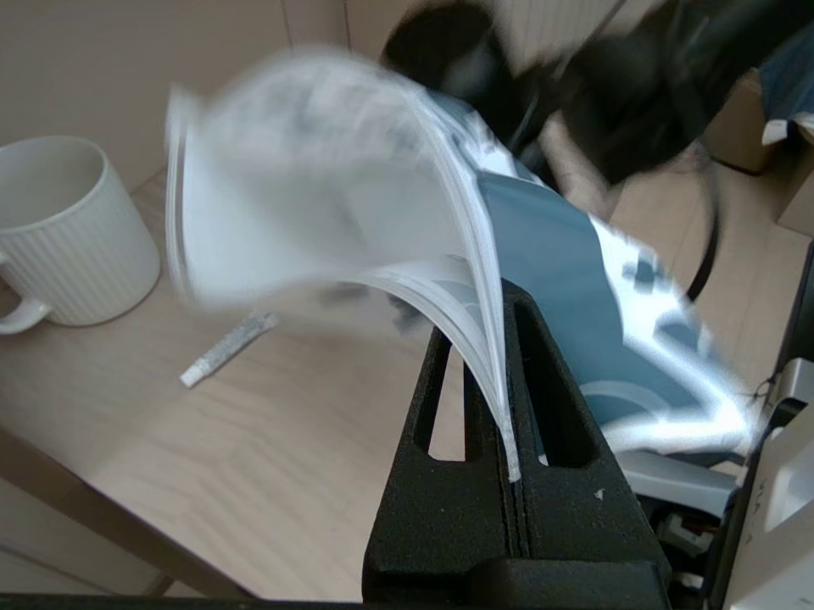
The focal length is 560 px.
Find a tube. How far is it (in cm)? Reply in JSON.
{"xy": [228, 349], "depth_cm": 37.2}
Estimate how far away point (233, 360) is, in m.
0.368
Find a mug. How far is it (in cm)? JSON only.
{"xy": [51, 233], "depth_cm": 32.9}
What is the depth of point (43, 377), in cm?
35.9
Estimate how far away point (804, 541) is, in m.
0.344
